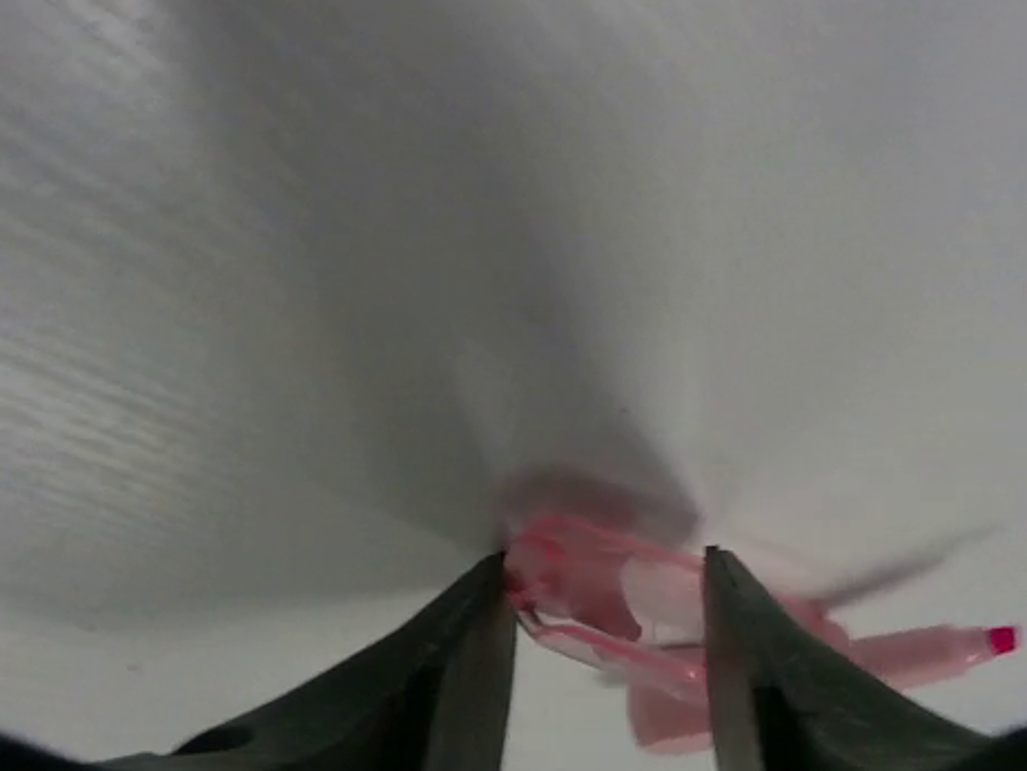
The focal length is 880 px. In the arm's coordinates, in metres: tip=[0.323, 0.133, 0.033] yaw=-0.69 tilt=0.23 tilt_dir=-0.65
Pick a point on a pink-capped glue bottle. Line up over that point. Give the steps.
Pink-capped glue bottle: pixel (613, 602)
Going straight down, the gripper lands at: (606, 558)
Error right in the picture ≈ 0.001 m
Error up in the picture ≈ -0.009 m
Picture right, in the arm's axes = (cos(yaw), sin(yaw)) = (cos(-0.69), sin(-0.69)) = (0.771, -0.637)
Picture up, in the arm's axes = (-sin(yaw), cos(yaw)) = (0.637, 0.771)
Move = error right · picture right + error up · picture up = 0.001 · (0.771, -0.637) + (-0.009) · (0.637, 0.771) = (-0.005, -0.008) m
New position = tip + move = (0.323, 0.133) + (-0.005, -0.008) = (0.318, 0.125) m
Length of the move = √((-0.005)² + (-0.008)²) = 0.009 m
Lined up before the move (within 0.02 m)? 0.009 < 0.02, so yes
